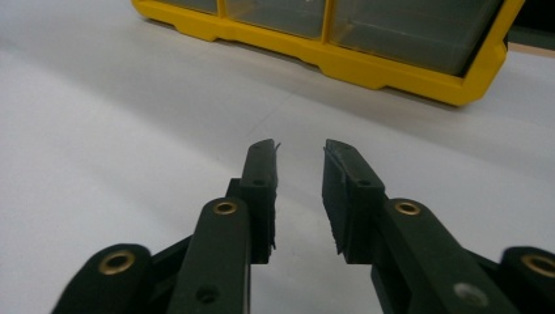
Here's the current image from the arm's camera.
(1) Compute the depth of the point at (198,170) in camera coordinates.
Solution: 7.1 in
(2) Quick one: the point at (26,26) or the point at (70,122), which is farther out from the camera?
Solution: the point at (26,26)
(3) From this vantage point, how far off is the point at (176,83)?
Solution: 10.1 in
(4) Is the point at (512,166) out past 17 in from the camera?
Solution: no
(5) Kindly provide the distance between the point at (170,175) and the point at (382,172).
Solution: 5.3 in
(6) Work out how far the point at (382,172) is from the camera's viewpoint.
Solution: 7.2 in
